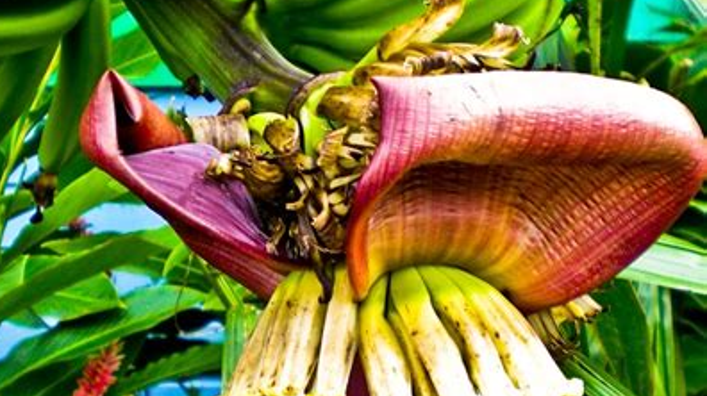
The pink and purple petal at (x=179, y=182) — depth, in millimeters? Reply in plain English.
Roughly 832 mm.
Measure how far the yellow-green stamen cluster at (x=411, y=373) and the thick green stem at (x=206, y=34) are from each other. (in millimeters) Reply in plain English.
Best guess: 214 mm.
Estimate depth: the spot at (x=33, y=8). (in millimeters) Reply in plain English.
Maybe 1015 mm.
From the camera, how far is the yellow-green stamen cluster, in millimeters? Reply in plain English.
Depth: 840 mm.
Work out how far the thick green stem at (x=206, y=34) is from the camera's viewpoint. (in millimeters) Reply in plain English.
The depth is 949 mm.
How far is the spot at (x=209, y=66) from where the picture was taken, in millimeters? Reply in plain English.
Around 936 mm.
